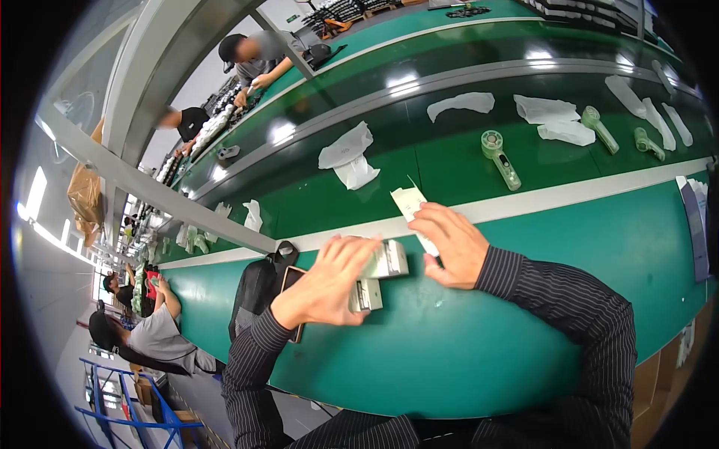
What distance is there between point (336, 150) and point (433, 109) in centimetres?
25.8

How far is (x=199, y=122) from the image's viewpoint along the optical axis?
1.66 meters

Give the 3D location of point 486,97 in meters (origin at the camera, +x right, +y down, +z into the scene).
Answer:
(0.250, -0.273, 0.404)

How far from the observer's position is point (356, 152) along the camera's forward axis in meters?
0.53

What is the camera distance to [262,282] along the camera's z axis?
459 millimetres

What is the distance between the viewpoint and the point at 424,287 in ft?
1.22

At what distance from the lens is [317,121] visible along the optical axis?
0.73m

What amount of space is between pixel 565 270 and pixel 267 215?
0.74 metres

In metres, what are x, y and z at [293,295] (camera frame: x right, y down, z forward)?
(-0.114, 0.107, 0.307)

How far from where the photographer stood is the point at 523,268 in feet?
0.90

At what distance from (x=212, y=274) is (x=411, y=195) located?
0.77 metres

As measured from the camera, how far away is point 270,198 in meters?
0.66

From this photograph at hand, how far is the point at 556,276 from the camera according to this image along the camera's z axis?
0.24 m

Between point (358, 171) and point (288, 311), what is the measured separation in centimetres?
33.1

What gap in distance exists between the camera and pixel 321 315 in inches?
11.75

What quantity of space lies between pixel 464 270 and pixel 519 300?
0.10 metres

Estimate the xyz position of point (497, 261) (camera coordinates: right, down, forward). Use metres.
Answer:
(0.180, 0.058, 0.294)

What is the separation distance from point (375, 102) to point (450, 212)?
1.505 ft

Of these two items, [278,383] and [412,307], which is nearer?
[412,307]
